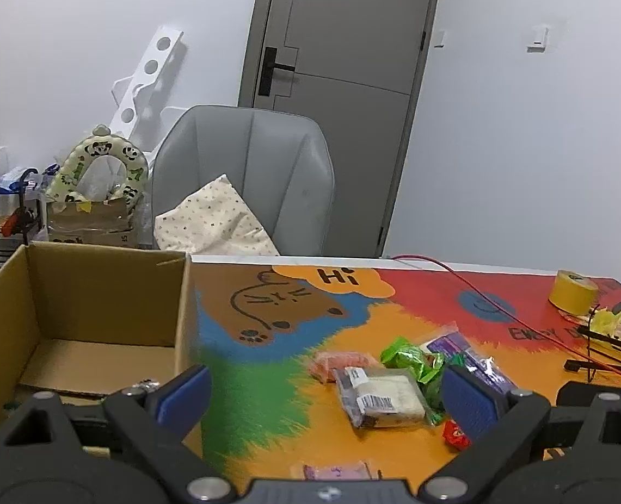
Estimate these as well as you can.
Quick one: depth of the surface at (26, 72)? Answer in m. 1.456 m
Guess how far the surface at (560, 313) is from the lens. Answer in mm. 559 mm
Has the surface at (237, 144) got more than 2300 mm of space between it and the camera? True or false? False
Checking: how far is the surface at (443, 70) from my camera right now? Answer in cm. 170.4 cm
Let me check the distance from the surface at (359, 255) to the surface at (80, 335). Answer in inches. 79.0 in
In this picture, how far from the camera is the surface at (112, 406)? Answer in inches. 3.3 in
